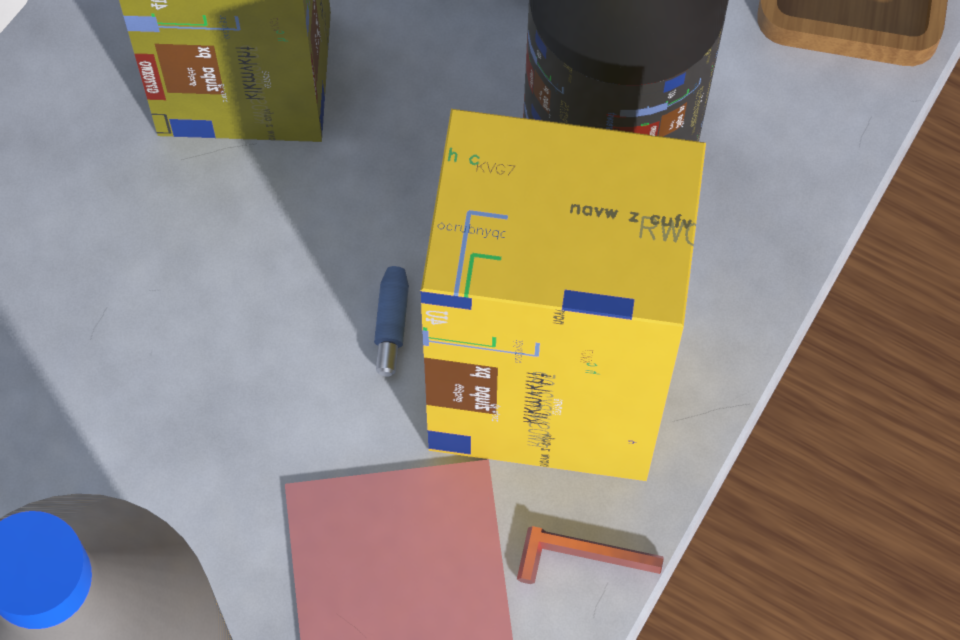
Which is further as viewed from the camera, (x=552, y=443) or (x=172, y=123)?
(x=172, y=123)

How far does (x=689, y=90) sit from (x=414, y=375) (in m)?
0.183

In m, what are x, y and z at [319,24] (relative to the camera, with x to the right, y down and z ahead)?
(-0.069, -0.127, 1.004)

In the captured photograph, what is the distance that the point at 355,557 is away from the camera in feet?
3.185

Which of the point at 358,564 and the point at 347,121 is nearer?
the point at 358,564

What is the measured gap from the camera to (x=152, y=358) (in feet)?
3.295

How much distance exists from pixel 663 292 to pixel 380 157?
253 millimetres

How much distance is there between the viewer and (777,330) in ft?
3.315

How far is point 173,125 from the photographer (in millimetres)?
1031

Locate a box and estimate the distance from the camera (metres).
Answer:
(556,291), 0.820 metres

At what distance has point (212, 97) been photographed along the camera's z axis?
1.003 m

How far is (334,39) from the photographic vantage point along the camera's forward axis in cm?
106.0

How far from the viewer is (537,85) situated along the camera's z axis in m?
0.931

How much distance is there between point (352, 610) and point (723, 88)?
290 millimetres

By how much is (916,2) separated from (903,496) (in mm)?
872

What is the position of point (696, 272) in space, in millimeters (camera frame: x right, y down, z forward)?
(94, -21, 1020)

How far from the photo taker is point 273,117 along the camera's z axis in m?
1.019
